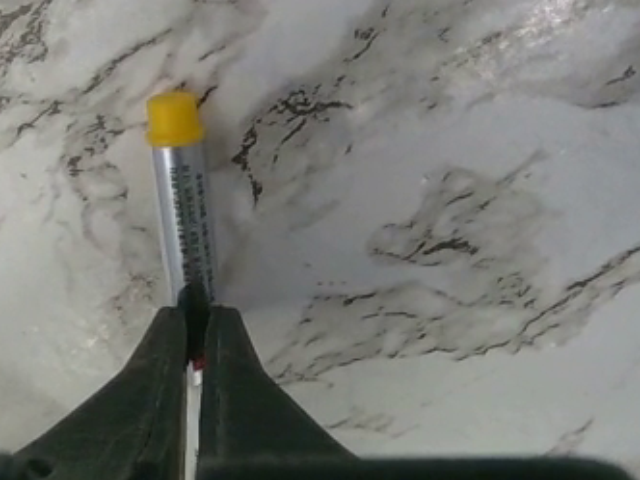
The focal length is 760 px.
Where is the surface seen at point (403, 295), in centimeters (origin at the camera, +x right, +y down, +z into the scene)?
(1.7, 1.1, 15.7)

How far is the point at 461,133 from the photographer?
0.470 ft

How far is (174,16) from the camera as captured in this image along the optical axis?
0.133m

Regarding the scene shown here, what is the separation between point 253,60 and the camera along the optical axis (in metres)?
0.136

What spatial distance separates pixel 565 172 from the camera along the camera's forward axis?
0.147 meters

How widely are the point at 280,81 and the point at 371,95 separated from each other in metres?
0.017

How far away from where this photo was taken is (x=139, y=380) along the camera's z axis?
10.5 centimetres

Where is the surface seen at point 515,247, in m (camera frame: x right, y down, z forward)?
(0.038, 0.001, 0.153)

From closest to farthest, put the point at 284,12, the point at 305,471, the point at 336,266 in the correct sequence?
the point at 305,471
the point at 284,12
the point at 336,266

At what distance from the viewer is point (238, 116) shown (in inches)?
5.54

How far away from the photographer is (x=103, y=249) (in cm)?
15.1

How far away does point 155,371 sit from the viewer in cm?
10.9

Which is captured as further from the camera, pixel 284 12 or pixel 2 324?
pixel 2 324

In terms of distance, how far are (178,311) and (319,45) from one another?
0.056 metres

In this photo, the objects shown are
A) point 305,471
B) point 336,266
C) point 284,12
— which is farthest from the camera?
point 336,266

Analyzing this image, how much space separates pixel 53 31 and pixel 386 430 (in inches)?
4.29

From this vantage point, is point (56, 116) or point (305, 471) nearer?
point (305, 471)

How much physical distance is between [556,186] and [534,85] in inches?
0.79

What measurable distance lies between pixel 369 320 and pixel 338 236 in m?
0.020

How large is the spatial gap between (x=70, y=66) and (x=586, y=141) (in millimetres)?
96

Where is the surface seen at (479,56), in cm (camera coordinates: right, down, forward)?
(2.8, -3.3, 13.7)

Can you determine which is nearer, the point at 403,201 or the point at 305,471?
the point at 305,471

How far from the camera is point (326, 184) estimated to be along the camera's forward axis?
0.147 m
